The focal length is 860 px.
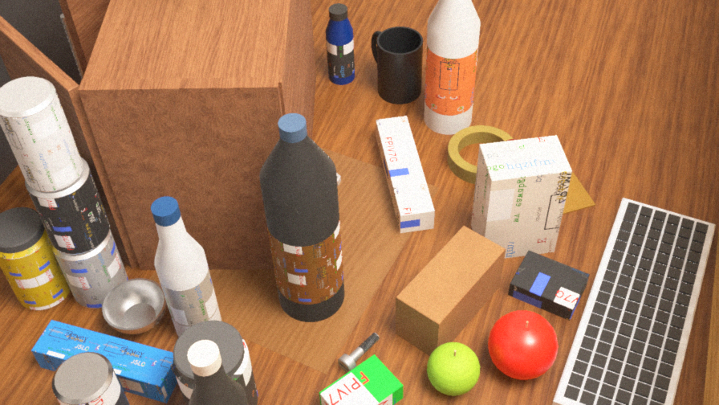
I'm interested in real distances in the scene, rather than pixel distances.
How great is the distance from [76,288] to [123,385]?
0.152 meters

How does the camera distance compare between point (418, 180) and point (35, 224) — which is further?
point (418, 180)

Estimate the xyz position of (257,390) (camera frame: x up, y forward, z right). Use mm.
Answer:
(-231, 1058, -125)

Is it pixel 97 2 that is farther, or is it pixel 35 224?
pixel 97 2

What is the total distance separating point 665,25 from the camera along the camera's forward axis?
153.1 centimetres

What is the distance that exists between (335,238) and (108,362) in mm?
293

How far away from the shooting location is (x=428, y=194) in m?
1.217

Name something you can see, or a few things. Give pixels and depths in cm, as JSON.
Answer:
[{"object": "box", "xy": [124, 355], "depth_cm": 104.9}, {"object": "bottle", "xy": [303, 223], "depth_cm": 97.9}, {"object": "mug", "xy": [397, 67], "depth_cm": 135.1}]

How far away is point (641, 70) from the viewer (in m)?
1.449

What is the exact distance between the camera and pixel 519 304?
1134 mm

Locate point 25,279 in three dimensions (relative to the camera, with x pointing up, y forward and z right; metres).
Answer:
(-0.097, 1.092, -0.424)

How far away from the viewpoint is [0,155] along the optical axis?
135.2cm

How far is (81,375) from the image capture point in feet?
3.076

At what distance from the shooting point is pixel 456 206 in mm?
1254

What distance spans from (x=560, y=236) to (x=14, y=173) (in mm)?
827

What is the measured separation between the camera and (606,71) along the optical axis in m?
1.449

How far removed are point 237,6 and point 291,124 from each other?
0.706 feet
